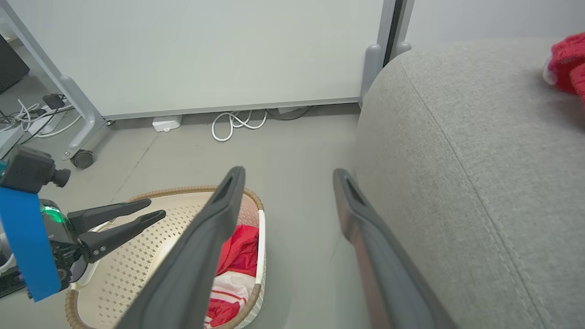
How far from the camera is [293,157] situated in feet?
2.24

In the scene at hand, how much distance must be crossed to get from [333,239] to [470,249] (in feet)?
1.20

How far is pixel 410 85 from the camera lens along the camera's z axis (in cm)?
28.5

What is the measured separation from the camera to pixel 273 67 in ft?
2.16

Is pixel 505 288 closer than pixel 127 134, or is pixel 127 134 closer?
pixel 505 288

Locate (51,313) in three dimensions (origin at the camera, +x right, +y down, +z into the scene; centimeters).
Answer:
(-51.7, 32.5, 44.4)

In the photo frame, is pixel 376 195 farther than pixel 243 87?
No

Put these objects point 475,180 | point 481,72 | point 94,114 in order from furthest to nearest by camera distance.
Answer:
point 94,114
point 481,72
point 475,180

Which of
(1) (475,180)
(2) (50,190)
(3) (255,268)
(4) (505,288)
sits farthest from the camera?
(2) (50,190)

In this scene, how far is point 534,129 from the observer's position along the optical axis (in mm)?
176

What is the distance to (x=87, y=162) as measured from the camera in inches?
28.98

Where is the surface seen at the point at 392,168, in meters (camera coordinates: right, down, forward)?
(0.123, 0.006, 0.269)

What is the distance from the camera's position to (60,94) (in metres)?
1.03

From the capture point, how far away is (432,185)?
201mm

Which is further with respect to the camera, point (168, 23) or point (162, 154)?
point (162, 154)

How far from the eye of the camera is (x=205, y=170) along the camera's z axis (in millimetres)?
681

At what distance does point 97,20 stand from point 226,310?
0.77 meters

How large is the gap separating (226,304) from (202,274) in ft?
1.19

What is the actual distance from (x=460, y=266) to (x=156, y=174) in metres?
0.75

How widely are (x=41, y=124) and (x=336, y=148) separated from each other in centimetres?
128.2

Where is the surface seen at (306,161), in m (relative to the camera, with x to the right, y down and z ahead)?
(0.047, -0.006, 0.667)

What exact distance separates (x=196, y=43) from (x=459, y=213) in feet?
2.28

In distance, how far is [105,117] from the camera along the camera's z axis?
0.81 m
